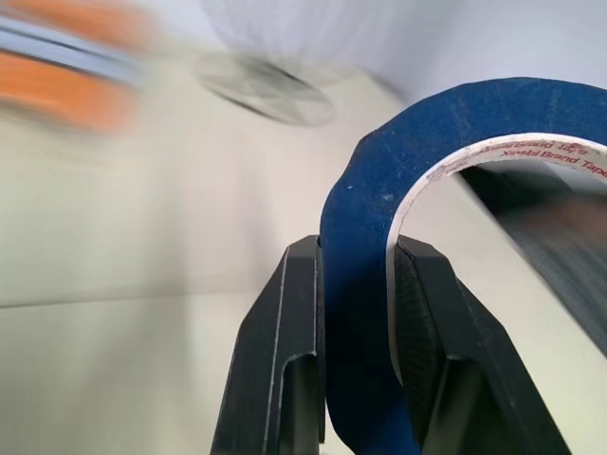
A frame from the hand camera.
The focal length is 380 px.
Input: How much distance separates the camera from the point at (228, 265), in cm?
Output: I'd say 26.8 cm.
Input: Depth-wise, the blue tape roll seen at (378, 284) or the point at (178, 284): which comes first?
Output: The blue tape roll seen at (378, 284) is nearer the lens.
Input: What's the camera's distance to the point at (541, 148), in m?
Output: Depth: 0.093 m.
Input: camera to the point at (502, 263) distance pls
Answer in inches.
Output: Looks like 14.8 in.
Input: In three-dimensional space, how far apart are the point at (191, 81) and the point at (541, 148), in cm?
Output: ~42.5 cm
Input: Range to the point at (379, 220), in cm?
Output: That's 8.8 cm.
